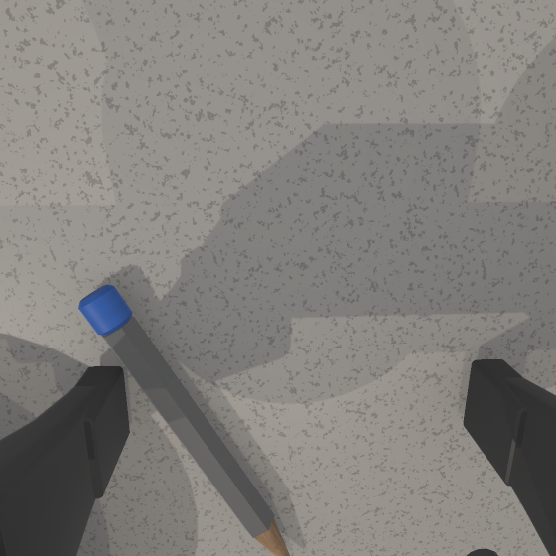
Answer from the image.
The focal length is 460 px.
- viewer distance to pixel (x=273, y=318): 106 mm.
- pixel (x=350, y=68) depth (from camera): 93 mm.
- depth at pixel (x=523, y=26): 92 mm.
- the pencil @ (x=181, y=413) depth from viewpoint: 103 mm.
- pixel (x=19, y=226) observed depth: 97 mm.
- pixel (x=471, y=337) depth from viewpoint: 111 mm.
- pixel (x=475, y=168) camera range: 100 mm.
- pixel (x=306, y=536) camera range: 124 mm.
